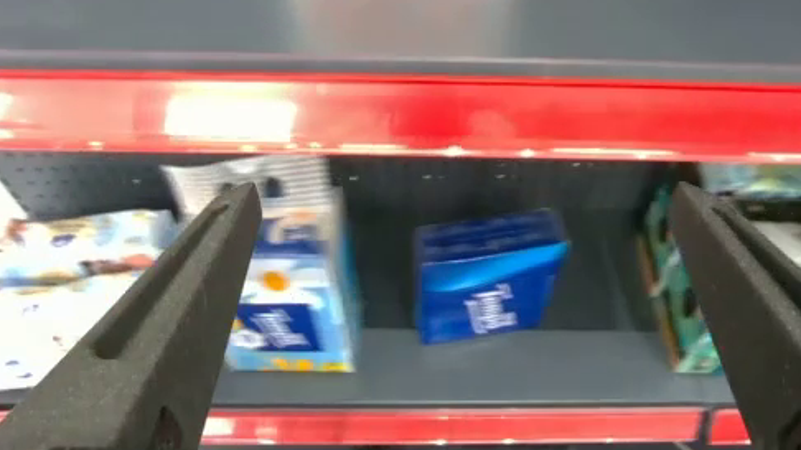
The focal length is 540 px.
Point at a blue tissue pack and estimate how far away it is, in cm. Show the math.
Location: (491, 269)
Edges: (415, 286), (561, 266)
Apparent size = sqrt((561 - 415)^2 + (286 - 266)^2) = 147 px
Actual size ≈ 15.4 cm
Distance from the camera = focal length * actual size / apparent size = 540 * 15.4 / 147 = 56.6 cm
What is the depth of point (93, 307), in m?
0.55
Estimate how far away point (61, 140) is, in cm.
27.9
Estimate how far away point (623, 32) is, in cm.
29.3
